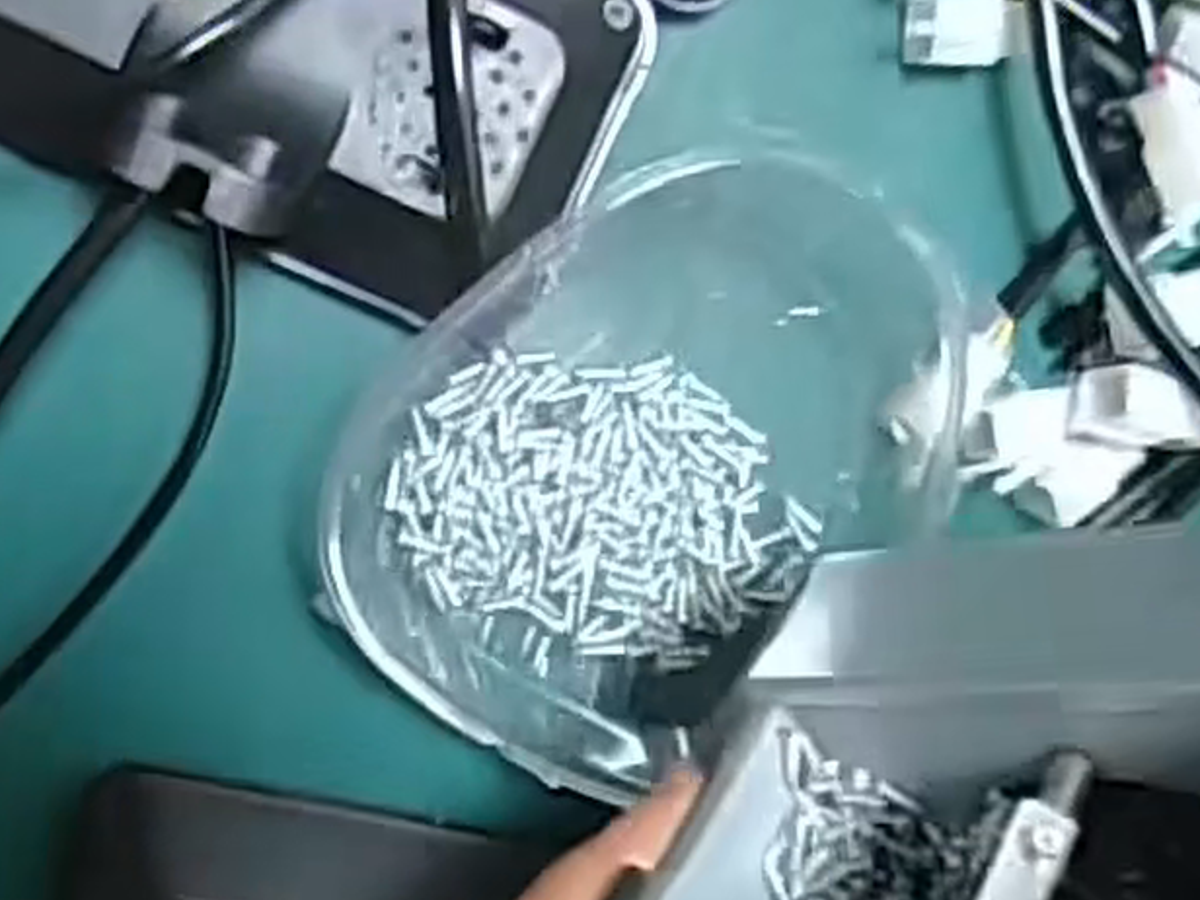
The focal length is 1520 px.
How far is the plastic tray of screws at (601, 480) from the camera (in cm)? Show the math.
Edges: (393, 688), (916, 227)
Actual size ≈ 16.1 cm
Size in the image = √((916 − 393)² + (688 − 227)²) = 697 px
Distance = focal length × actual size / size in the image = 1520 × 16.1 / 697 = 35.1 cm
